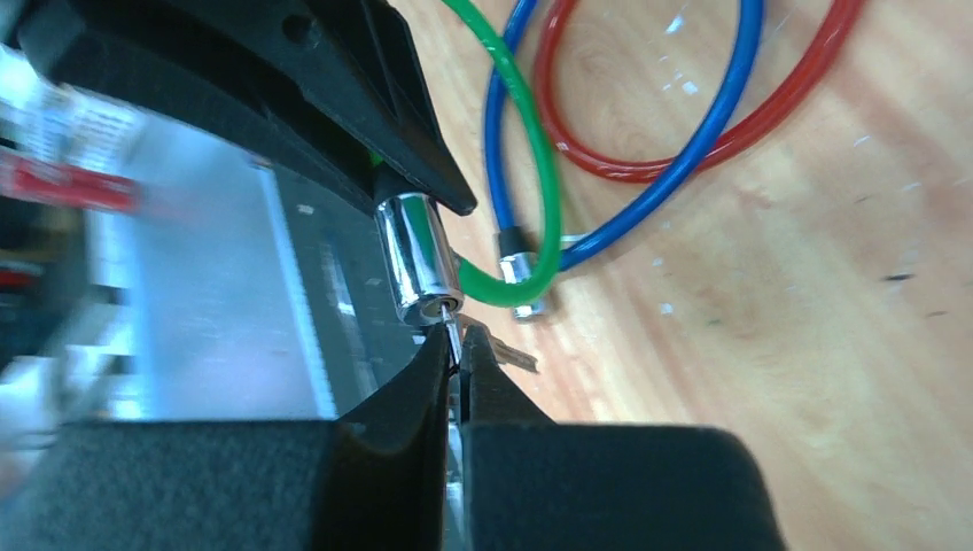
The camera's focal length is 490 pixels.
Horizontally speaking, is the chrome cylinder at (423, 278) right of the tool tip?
no
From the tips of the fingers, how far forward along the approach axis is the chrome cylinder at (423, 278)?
about 0.015 m
